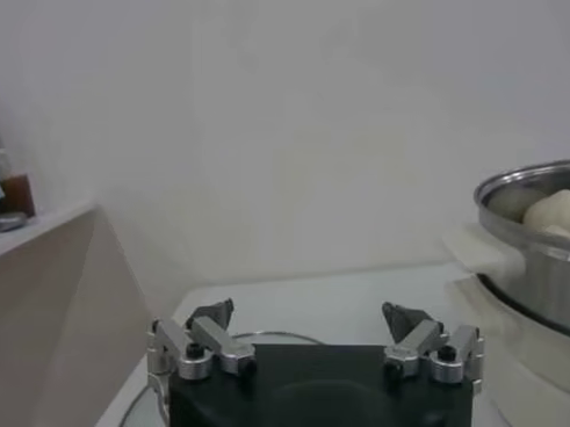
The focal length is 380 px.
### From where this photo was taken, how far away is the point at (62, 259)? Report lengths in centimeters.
84.4 cm

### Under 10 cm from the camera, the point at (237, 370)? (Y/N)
N

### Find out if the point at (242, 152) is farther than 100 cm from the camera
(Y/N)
N

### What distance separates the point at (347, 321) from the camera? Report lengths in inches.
23.2 in

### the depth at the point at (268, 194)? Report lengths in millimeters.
724 mm

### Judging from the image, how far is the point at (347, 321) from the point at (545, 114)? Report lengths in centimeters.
46.5 cm

